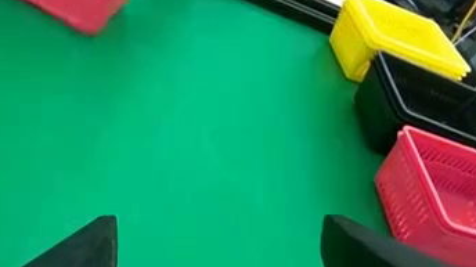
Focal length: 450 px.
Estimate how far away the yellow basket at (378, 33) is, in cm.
54.0
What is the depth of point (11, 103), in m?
0.327
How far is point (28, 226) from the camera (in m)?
0.269
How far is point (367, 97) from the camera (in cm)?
49.1
